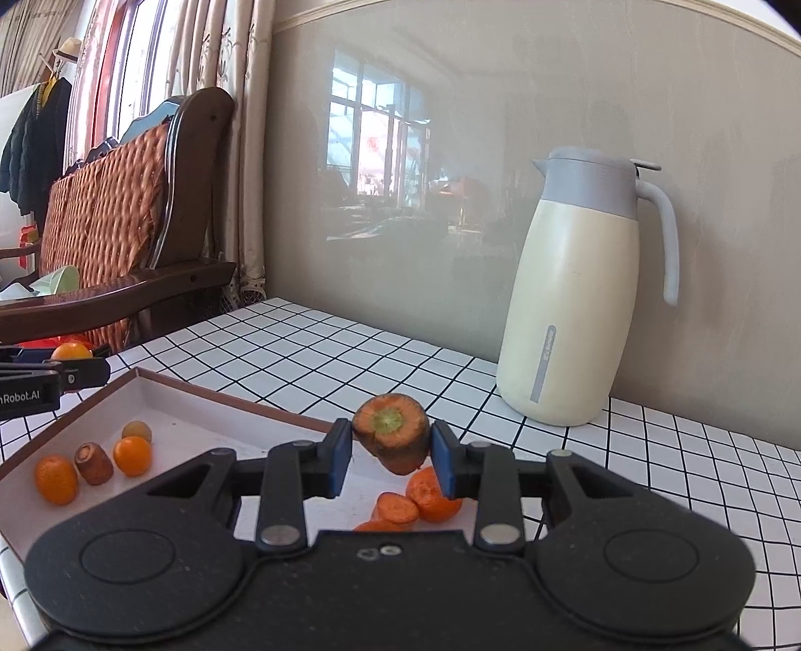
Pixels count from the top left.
- Looking at the picture, what's the actual width of the carrot stub? Say it as you would aloud.
- Three centimetres
- In terms of depth, which comes first from the camera: the tray or the carrot slices?
- The carrot slices
